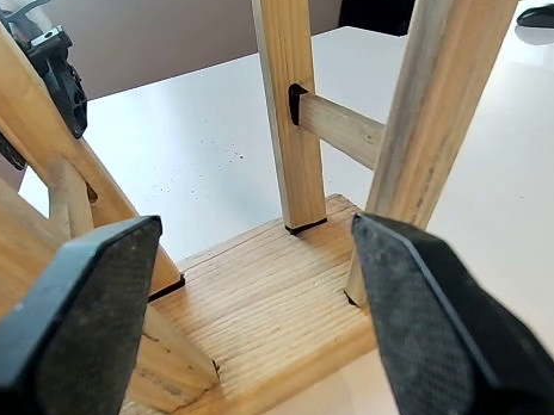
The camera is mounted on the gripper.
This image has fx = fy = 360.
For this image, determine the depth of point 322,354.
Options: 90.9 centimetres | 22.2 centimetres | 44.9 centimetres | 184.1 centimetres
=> 22.2 centimetres
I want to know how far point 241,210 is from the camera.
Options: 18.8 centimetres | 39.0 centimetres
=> 39.0 centimetres
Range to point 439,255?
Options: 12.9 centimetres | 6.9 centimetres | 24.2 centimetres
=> 6.9 centimetres
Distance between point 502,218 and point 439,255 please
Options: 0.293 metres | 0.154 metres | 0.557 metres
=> 0.293 metres
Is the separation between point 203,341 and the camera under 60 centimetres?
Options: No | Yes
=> Yes
